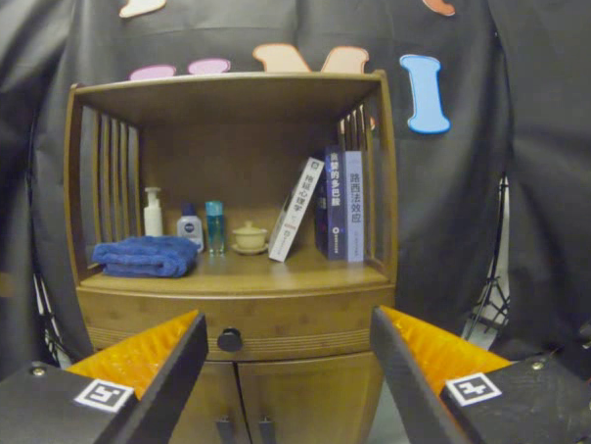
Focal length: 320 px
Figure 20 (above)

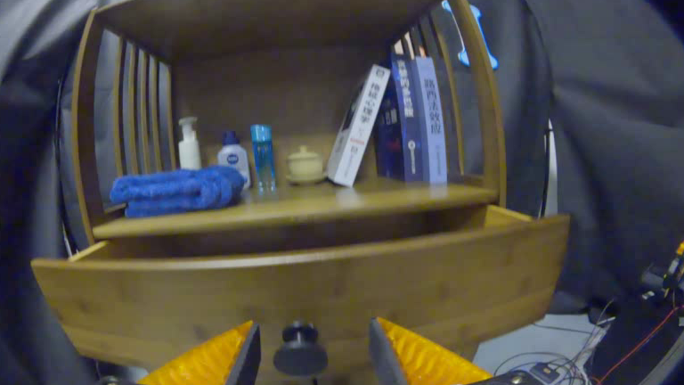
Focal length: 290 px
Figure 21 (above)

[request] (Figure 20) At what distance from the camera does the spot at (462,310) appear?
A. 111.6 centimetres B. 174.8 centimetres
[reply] A.
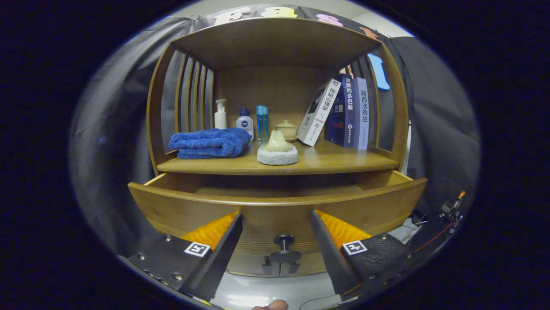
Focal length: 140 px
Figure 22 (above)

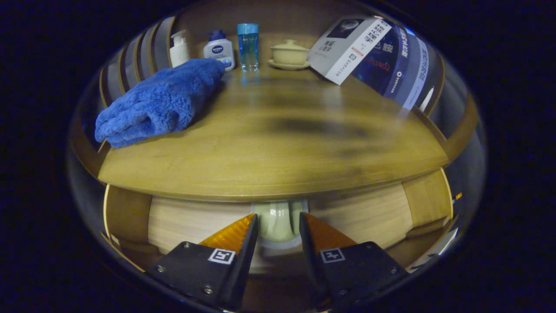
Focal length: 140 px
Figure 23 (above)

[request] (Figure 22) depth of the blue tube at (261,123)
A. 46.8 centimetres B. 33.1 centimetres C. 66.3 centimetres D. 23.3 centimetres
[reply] A.
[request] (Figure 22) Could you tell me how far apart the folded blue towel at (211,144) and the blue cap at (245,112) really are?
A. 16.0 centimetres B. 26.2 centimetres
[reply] B.
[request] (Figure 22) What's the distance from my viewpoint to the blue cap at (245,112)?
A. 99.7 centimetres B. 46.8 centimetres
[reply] B.
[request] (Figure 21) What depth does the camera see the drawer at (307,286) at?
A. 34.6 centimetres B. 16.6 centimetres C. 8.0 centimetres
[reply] B.
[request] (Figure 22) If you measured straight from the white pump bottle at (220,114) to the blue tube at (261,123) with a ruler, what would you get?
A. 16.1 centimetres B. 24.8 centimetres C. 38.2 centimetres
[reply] A.
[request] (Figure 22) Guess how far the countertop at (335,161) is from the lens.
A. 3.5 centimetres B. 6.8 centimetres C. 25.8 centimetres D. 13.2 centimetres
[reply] C.
